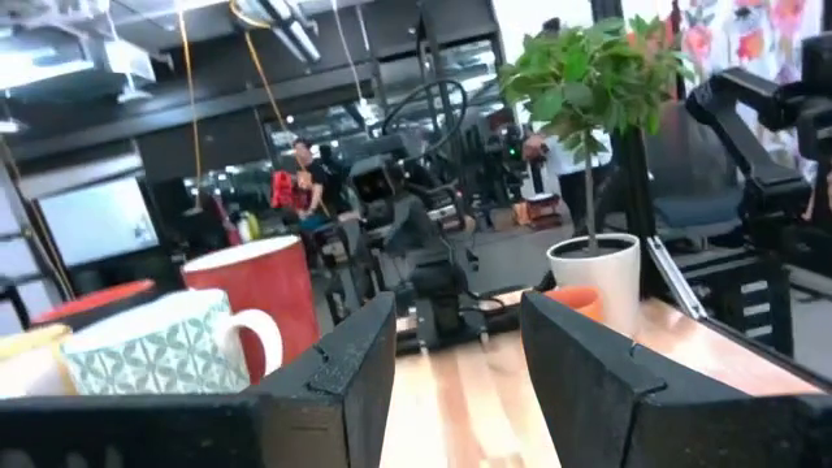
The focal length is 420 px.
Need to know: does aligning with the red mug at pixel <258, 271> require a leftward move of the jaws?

Yes

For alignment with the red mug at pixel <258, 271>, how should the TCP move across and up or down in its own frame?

5.3 in to the left, then 3.1 in down

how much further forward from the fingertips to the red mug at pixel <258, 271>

7.8 in

